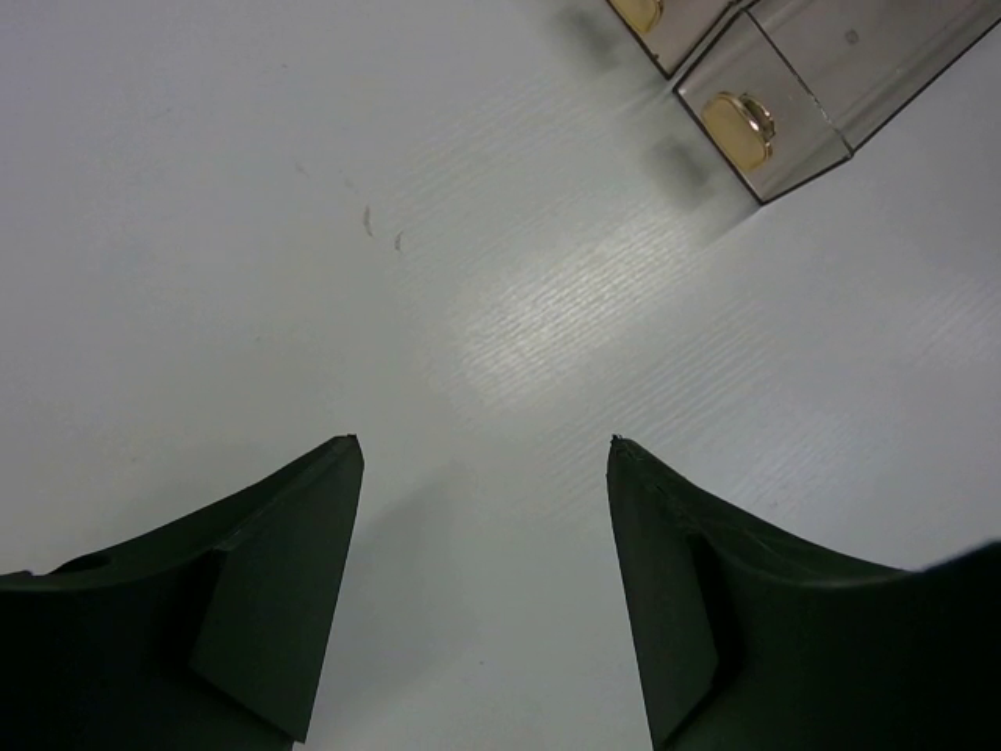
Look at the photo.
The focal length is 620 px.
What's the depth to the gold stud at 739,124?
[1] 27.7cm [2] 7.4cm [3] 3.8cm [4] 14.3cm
1

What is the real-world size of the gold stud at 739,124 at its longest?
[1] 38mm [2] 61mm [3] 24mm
1

